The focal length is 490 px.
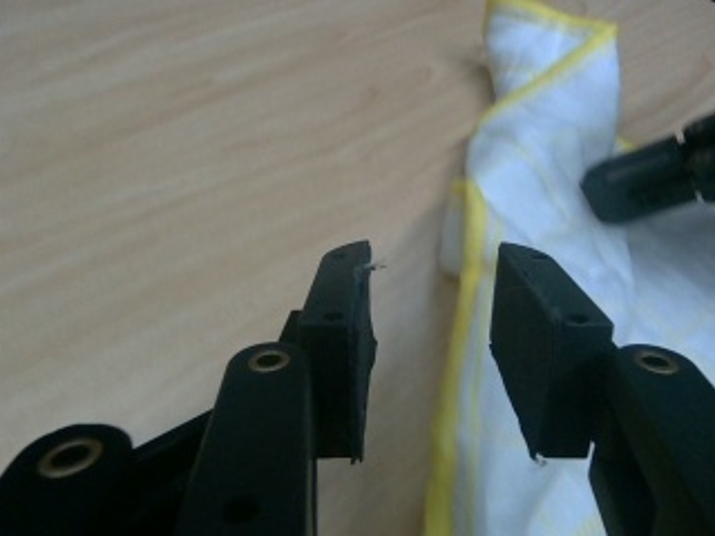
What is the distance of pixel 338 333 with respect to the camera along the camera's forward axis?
0.077 m

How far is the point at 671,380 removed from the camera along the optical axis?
0.062 meters

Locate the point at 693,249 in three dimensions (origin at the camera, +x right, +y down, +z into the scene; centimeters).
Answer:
(16.0, -0.9, 22.0)

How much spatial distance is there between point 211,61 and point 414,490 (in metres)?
0.267

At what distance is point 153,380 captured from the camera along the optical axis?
17.9 cm

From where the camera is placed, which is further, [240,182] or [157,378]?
[240,182]

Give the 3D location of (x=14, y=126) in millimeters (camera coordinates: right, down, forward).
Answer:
(-176, -73, 260)

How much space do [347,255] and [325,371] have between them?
0.100ft

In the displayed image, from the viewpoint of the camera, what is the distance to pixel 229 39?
0.316 meters

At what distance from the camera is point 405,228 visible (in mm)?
224

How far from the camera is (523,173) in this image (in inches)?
7.93

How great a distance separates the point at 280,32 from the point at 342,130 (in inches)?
4.27

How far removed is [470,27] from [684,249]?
21.2cm

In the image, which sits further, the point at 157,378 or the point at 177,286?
the point at 177,286

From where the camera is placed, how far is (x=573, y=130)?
215mm

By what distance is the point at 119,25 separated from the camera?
0.322 metres

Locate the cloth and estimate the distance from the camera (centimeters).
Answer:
(564,135), 21.3 centimeters

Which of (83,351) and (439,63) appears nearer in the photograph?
(83,351)
